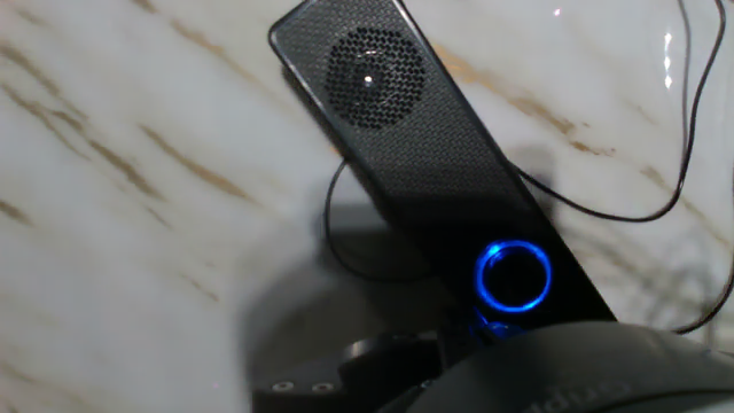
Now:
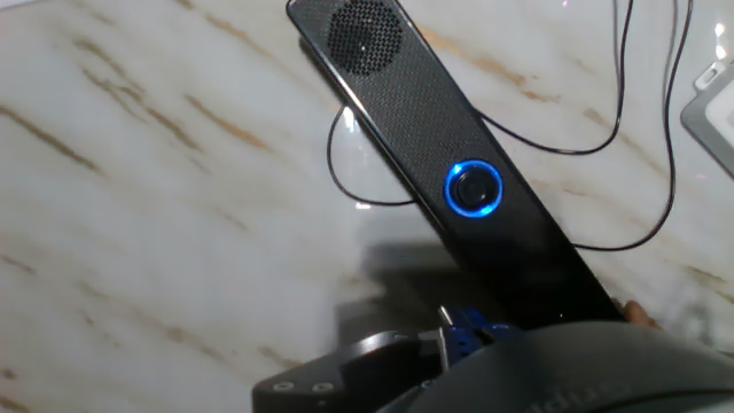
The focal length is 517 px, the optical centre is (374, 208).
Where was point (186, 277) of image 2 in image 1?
[136, 355]
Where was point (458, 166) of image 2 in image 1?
[494, 248]
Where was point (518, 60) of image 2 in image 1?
[568, 102]
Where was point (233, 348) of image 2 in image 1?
out of view
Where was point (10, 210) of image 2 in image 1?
out of view
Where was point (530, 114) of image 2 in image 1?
[577, 169]
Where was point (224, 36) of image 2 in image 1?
[194, 51]
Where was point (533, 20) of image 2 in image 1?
[589, 53]
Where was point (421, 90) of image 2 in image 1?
[458, 149]
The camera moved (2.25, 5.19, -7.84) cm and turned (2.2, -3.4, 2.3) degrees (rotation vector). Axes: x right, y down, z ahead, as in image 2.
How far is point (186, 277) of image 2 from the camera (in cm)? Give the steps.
Same point in image 1: (136, 355)
Lens distortion: small
With the camera's turn undone = (136, 355) rotated by (-2.2, 3.4, -2.3) degrees = (176, 382)
Parallax in y = 382 - 277 = 105 px
Pixels from centre = 382 - 208 = 174 px
Depth = (focal length · move down - pixels from centre · move ahead) / parallax = (517 · 5.19 - 174 · (-7.84)) / 105 = (2683.23 - (-1364.16)) / 105 = 4047.39 / 105 = 38.5 cm
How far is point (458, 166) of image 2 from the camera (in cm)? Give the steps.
Same point in image 1: (494, 248)
Lens distortion: small
With the camera's turn undone = (494, 248) rotated by (-2.2, 3.4, -2.3) degrees = (529, 263)
Parallax in y = 263 - 166 = 97 px
Pixels from centre = 263 - 208 = 55 px
Depth = (focal length · move down - pixels from centre · move ahead) / parallax = (517 · 5.19 - 55 · (-7.84)) / 97 = (2683.23 - (-431.2)) / 97 = 3114.43 / 97 = 32.1 cm
